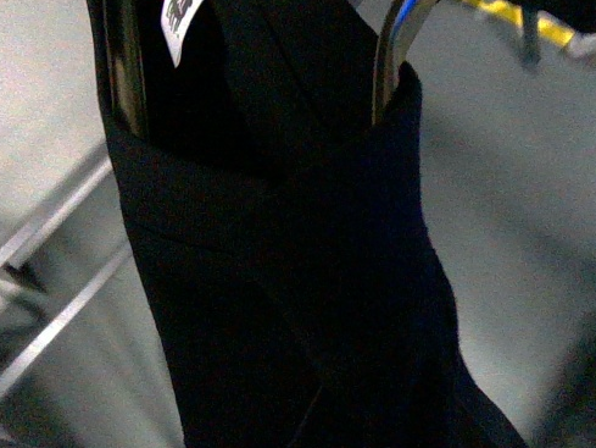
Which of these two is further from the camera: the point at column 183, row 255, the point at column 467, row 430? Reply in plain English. the point at column 183, row 255
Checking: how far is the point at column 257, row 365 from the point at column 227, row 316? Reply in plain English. It's about 13 millimeters.
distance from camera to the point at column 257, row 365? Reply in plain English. The point at column 257, row 365 sits about 106 millimeters away.
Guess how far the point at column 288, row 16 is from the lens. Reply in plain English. About 104 millimeters from the camera.
